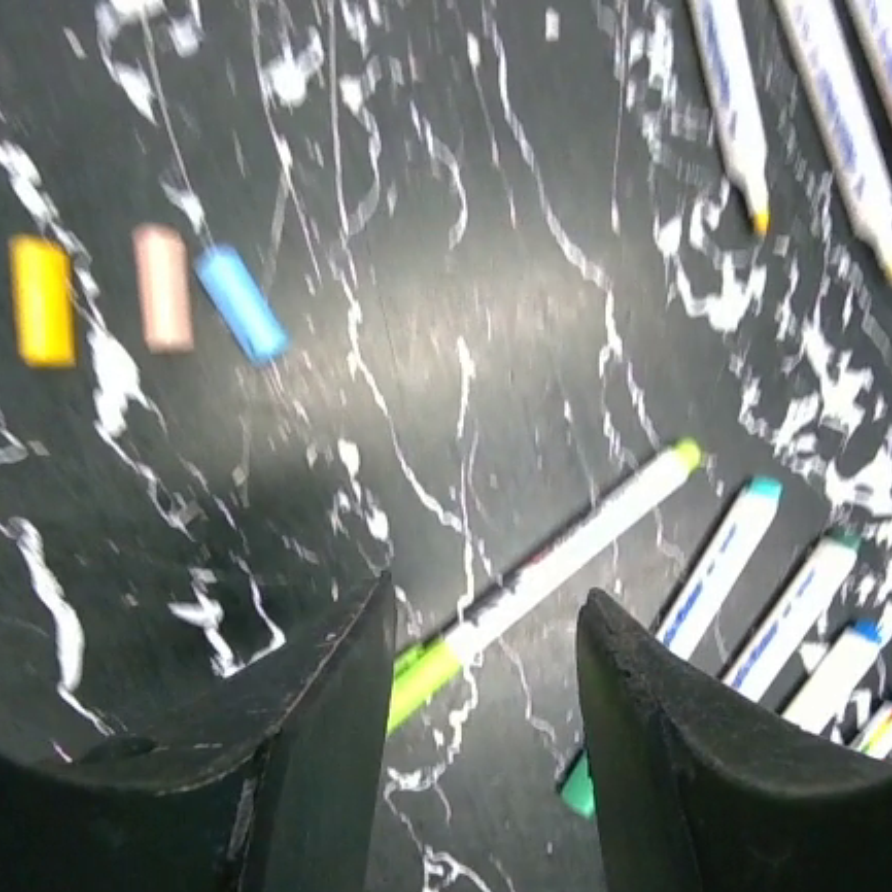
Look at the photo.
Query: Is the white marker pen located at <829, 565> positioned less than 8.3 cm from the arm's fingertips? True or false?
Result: false
